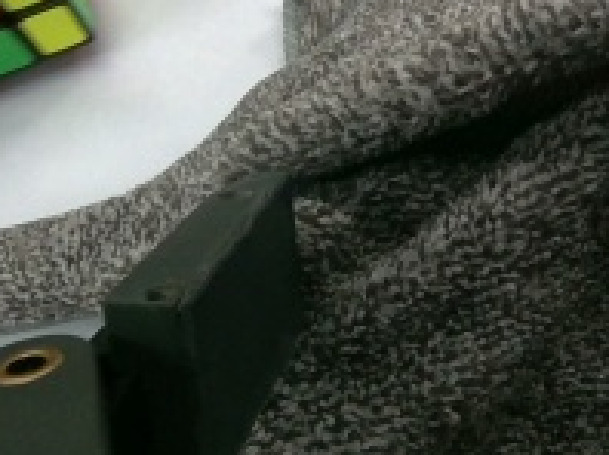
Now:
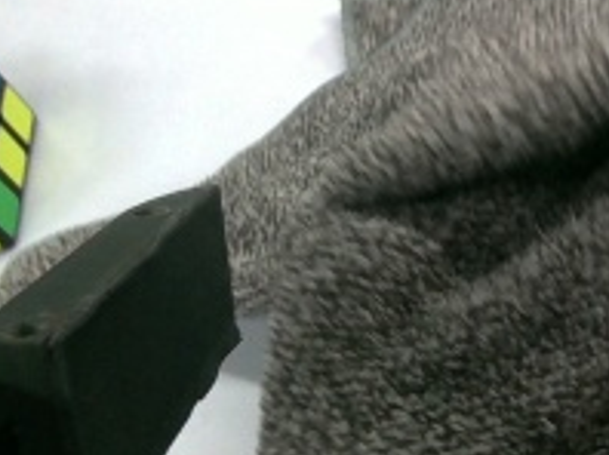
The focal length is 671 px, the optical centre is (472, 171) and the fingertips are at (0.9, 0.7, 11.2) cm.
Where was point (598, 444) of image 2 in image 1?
[508, 436]
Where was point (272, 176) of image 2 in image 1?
[190, 167]
